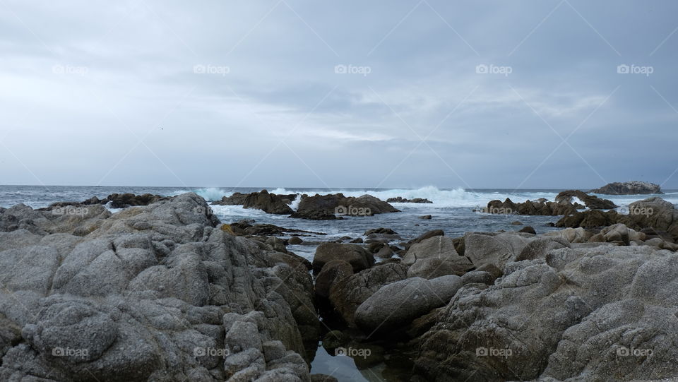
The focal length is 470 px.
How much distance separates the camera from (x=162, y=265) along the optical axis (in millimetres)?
7887

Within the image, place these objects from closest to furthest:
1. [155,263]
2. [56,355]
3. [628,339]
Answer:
[56,355]
[628,339]
[155,263]

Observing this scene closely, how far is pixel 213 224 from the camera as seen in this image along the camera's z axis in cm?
1291

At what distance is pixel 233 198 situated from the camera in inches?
2606

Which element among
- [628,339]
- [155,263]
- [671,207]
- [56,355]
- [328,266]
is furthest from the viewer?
[671,207]

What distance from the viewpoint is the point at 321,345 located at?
11.1m

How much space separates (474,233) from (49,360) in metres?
13.7

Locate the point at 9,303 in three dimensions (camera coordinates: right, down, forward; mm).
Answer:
(-4693, 1599, 6629)

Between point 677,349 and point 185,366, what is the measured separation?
681 cm

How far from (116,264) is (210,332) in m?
2.23

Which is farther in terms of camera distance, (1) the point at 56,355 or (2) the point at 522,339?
(2) the point at 522,339

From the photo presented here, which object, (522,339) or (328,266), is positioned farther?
(328,266)

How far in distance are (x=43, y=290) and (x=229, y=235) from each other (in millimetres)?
3709

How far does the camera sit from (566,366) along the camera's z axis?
23.9 feet

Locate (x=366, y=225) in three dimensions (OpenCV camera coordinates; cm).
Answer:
(247, 307, 4125)

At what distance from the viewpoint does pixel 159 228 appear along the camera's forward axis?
991cm

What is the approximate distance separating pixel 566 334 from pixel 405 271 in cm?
641

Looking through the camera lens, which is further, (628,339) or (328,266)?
(328,266)

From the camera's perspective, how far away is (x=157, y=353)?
6.06 meters

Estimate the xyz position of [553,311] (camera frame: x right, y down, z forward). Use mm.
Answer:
(3731, 2090, 8102)

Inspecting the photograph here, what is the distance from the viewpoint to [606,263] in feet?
28.5

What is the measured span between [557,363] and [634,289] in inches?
72.1

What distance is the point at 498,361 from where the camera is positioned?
320 inches
